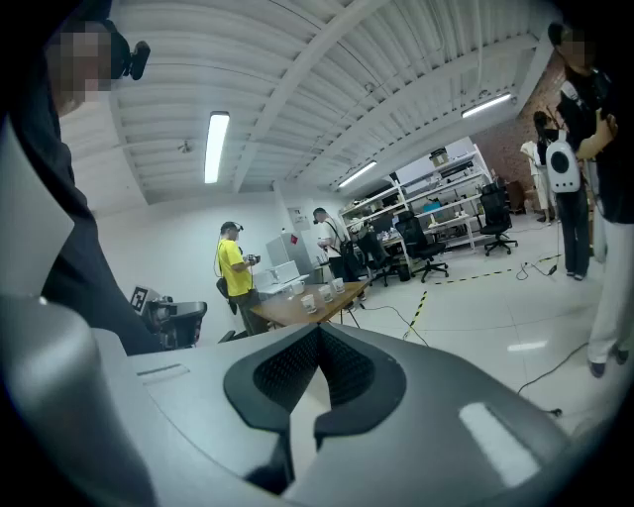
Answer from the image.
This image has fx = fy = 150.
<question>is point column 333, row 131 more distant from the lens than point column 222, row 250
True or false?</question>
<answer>true</answer>
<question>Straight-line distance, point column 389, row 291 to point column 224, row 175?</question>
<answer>3.53 meters</answer>
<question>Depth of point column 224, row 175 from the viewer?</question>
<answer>2.33 meters</answer>
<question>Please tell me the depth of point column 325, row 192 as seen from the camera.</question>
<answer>4.25 meters</answer>
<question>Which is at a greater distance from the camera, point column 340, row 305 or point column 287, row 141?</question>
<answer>point column 287, row 141</answer>
